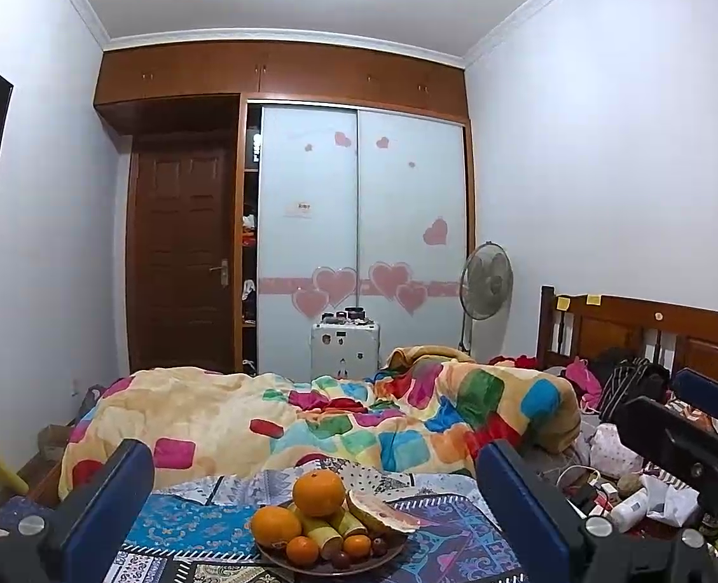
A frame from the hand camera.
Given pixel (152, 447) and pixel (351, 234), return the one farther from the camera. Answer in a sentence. Depth comparison of pixel (152, 447) and pixel (351, 234): the farther is pixel (351, 234).
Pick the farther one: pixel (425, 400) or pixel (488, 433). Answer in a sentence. As for pixel (425, 400) and pixel (488, 433), the farther away is pixel (425, 400).
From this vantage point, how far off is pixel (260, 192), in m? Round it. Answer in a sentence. Relative to the camera, pixel (260, 192) sits at a depth of 2.3 m.
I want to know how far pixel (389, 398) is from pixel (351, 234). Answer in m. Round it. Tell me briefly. Straight-line distance, pixel (389, 398) to pixel (351, 234): 1.3 m.
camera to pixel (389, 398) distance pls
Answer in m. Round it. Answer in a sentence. Pixel (389, 398) sits 1.3 m from the camera.
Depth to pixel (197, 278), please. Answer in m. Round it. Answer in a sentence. Pixel (197, 278) lies at roughly 2.7 m from the camera.
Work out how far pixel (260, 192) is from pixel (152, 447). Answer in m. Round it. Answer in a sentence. The segment joining pixel (260, 192) and pixel (152, 447) has a length of 1.8 m.
